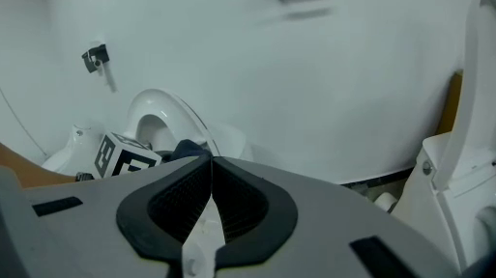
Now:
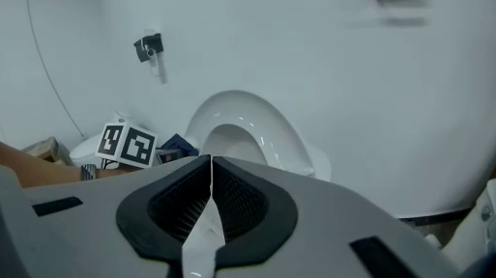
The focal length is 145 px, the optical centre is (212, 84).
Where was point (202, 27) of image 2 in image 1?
[139, 37]
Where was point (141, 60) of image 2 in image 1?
[90, 71]
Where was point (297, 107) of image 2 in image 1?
[222, 98]
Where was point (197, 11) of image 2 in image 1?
[134, 22]
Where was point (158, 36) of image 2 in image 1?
[103, 47]
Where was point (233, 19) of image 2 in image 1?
[163, 29]
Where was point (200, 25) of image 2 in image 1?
[138, 35]
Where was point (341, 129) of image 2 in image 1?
[263, 113]
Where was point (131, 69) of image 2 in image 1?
[80, 80]
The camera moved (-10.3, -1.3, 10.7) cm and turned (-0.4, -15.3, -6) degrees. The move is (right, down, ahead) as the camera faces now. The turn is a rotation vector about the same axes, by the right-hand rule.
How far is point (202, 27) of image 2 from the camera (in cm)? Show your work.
Same point in image 1: (139, 37)
Lens distortion: too large to triangulate
Depth by eye ≈ 62.2 cm
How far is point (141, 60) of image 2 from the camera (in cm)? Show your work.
Same point in image 1: (90, 71)
Lens distortion: too large to triangulate
Depth by eye ≈ 84.7 cm
